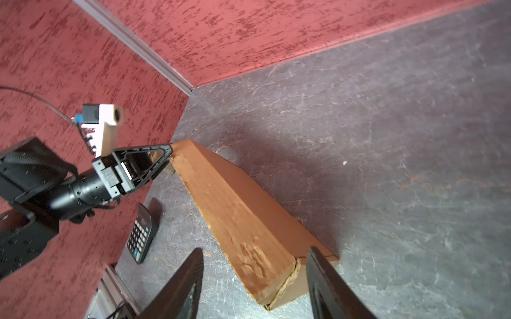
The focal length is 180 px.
Lining my fingers up with the cardboard at pixel x=265, y=242 takes a sideways move of 1.4 centimetres right.
The approach-axis offset between the TCP and the cardboard at pixel x=265, y=242 is 5.6 centimetres.
